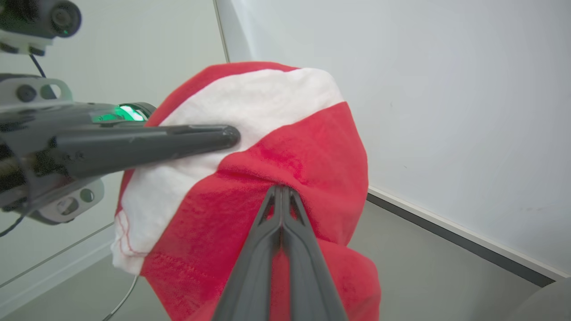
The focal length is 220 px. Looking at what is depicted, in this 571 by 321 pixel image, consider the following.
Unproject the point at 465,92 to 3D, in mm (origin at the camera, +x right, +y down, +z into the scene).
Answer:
(398, -190, 459)

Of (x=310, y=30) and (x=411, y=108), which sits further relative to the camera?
(x=310, y=30)

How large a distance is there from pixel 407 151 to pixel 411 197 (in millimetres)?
160

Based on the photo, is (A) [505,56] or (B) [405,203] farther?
(B) [405,203]

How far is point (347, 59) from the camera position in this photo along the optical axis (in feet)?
2.12

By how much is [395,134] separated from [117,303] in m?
0.88

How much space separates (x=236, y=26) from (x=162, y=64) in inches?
13.56

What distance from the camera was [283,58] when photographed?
2.805ft

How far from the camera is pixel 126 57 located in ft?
1.90

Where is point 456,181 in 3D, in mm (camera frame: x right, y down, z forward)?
(455, 10, 559)

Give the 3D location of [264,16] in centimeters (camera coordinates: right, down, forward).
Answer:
(-8.0, -63.2, 82.7)

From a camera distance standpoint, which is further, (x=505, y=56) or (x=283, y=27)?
(x=283, y=27)

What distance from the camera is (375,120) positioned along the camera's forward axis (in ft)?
2.19

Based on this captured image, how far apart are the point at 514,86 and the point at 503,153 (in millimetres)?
144

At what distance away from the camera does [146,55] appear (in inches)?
23.73

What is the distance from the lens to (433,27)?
1.473ft

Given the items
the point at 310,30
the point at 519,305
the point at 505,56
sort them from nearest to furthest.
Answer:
1. the point at 505,56
2. the point at 519,305
3. the point at 310,30

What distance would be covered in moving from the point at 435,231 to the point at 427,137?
1.017ft

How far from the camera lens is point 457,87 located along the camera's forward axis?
0.47 meters

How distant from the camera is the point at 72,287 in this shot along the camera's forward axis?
0.57m

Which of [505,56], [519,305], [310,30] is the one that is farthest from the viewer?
[310,30]

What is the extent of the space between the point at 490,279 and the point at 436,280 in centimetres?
13.9

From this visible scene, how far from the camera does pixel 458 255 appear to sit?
61.5 cm
